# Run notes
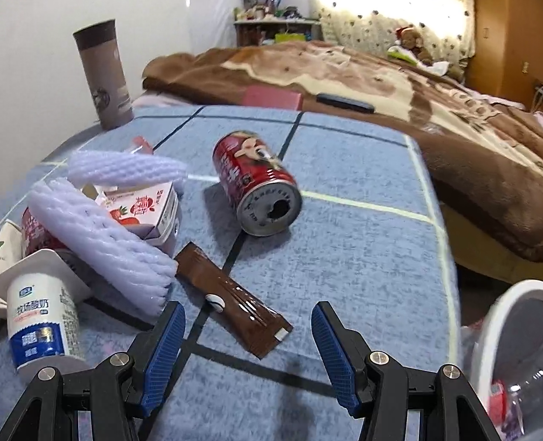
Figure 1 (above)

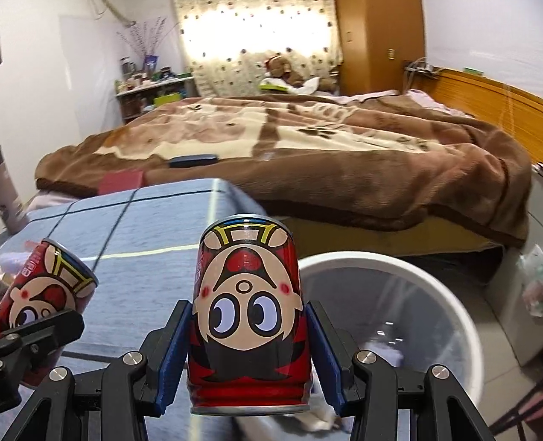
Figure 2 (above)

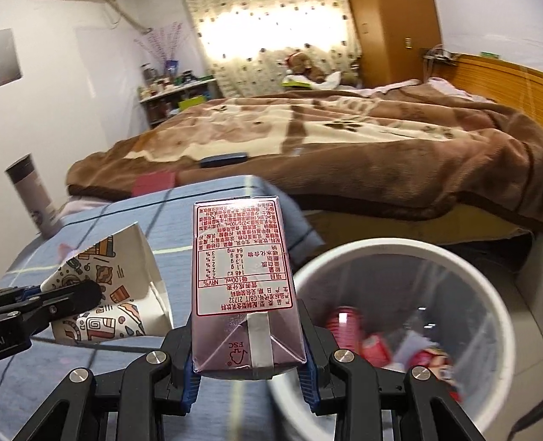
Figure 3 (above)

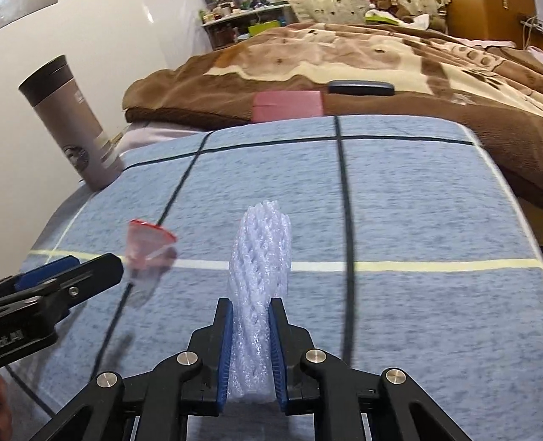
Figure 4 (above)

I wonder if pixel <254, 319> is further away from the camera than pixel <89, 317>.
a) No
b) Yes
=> a
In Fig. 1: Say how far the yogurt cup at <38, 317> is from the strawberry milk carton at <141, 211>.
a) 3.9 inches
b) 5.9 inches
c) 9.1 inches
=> a
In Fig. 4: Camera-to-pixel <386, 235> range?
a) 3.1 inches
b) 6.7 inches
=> b
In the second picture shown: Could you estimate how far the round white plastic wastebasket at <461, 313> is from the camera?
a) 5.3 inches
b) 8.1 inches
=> b
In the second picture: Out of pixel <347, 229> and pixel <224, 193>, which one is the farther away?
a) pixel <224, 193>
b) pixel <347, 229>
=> b
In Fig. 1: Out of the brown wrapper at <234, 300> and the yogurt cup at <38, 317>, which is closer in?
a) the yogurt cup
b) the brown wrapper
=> a
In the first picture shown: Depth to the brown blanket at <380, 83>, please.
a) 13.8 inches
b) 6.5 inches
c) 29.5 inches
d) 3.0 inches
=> c
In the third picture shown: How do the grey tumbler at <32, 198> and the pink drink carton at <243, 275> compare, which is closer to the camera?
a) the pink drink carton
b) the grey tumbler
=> a
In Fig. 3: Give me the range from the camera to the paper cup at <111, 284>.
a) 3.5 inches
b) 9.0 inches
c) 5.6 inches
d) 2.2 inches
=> c
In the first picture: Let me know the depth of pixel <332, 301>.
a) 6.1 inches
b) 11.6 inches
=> a
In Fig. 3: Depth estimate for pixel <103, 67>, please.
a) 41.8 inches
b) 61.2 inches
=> b
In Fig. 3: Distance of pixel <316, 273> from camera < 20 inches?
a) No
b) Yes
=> b
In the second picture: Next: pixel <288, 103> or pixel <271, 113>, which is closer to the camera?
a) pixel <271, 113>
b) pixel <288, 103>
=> a
